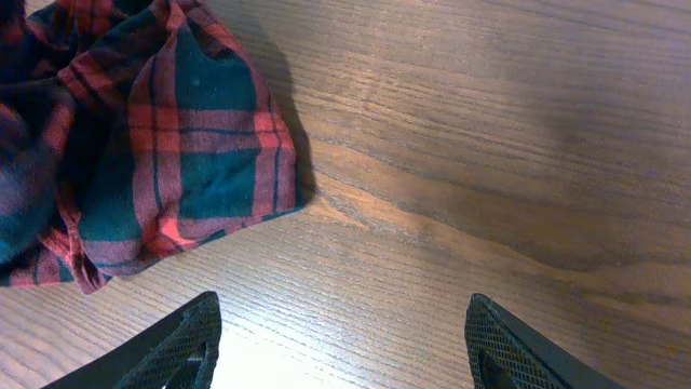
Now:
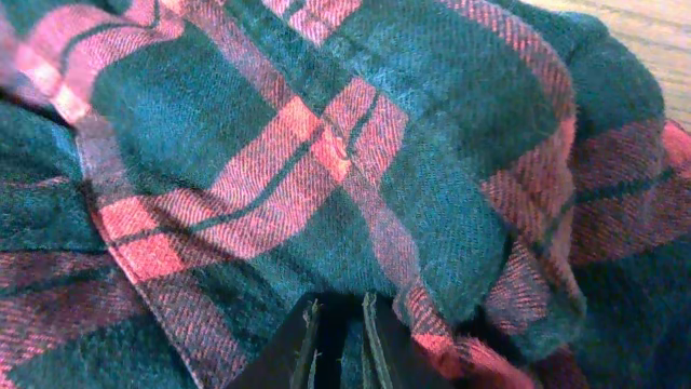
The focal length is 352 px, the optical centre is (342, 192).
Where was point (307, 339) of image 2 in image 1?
on the gripper
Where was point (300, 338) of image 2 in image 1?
on the gripper
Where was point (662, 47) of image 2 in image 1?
out of view
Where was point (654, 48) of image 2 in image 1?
out of view
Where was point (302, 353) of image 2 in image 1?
on the gripper
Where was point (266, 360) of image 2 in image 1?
on the gripper
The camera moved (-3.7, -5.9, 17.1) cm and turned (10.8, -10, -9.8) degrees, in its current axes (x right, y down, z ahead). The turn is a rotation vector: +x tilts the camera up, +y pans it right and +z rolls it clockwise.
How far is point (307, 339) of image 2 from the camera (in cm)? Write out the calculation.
Match in image 1: it moves with the camera, so can't triangulate
Depth by eye ≈ 6.9 cm
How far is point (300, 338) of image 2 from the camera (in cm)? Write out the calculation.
Match in image 1: it moves with the camera, so can't triangulate
Depth by eye ≈ 6.9 cm
